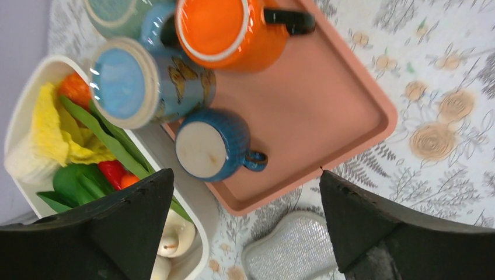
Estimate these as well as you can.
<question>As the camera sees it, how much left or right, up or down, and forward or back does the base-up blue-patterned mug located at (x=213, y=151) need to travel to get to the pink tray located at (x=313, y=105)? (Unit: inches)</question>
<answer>right by 4.3 in, up by 2.0 in, forward by 0.5 in</answer>
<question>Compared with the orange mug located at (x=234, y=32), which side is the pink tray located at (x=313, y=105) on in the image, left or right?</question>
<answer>right</answer>
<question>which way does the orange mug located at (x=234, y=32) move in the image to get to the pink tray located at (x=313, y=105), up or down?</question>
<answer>down</answer>
